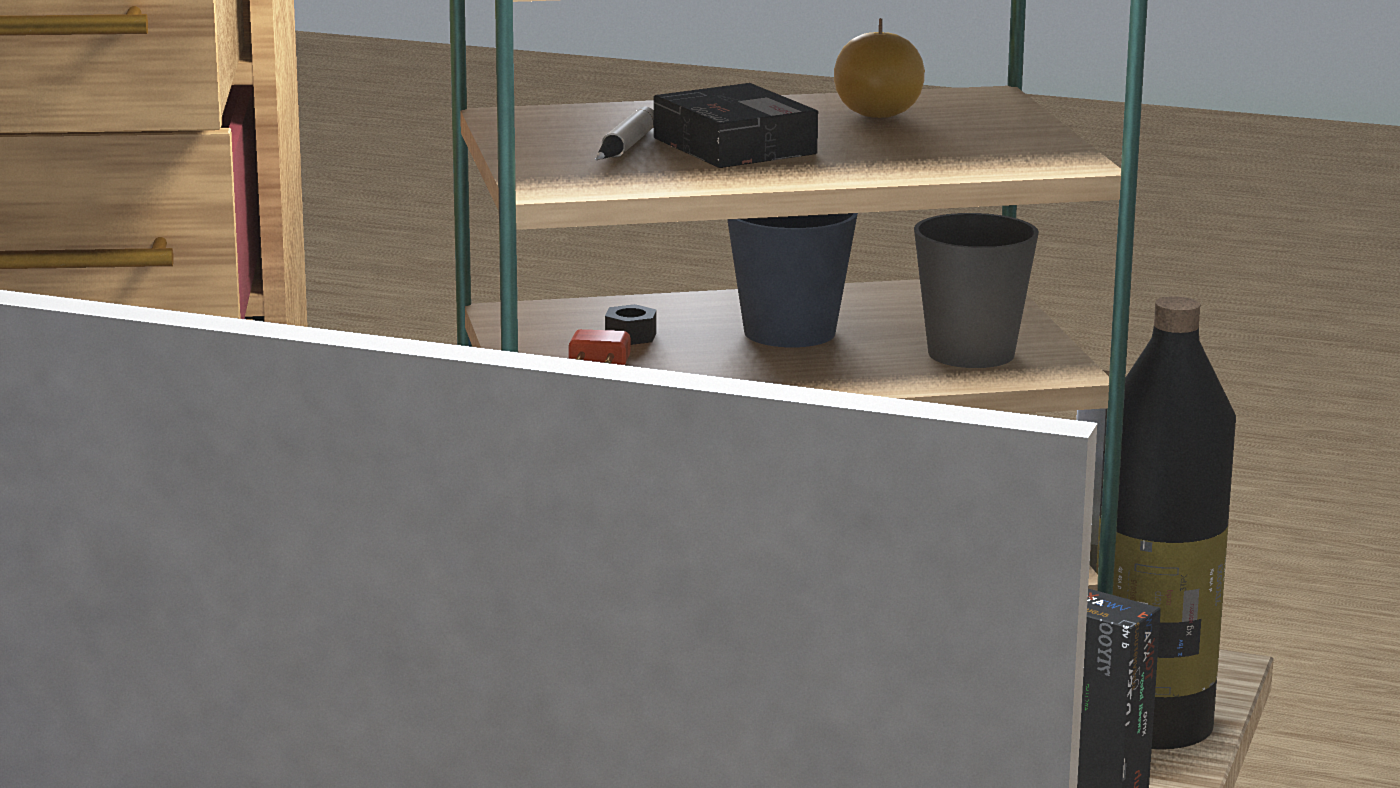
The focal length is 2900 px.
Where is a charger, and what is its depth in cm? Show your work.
Position in the image: (600, 346)
Edge pixels: (569, 345), (629, 348)
Apparent span = sqrt((629 - 569)^2 + (348 - 345)^2) = 60 px
Physical span ≈ 3.9 cm
Distance from the camera = focal length * physical span / apparent span = 2900 * 3.9 / 60 = 188.5 cm
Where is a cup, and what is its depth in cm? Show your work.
Position in the image: (974, 285)
Edge pixels: (921, 290), (1026, 290)
Apparent span = 1026 - 921 = 105 px
Physical span ≈ 6.7 cm
Distance from the camera = focal length * physical span / apparent span = 2900 * 6.7 / 105 = 185.0 cm
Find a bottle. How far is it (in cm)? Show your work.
Position in the image: (1176, 515)
Edge pixels: (1160, 748), (1186, 298)
Apparent span = sqrt((1186 - 1160)^2 + (748 - 298)^2) = 451 px
Physical span ≈ 31.8 cm
Distance from the camera = focal length * physical span / apparent span = 2900 * 31.8 / 451 = 204.5 cm
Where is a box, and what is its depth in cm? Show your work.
Position in the image: (735, 125)
Edge pixels: (654, 135), (817, 114)
Apparent span = sqrt((817 - 654)^2 + (135 - 114)^2) = 164 px
Physical span ≈ 11.0 cm
Distance from the camera = focal length * physical span / apparent span = 2900 * 11.0 / 164 = 194.5 cm
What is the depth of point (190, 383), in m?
1.42
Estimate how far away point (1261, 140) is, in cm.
610.0
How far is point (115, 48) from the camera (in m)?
1.66
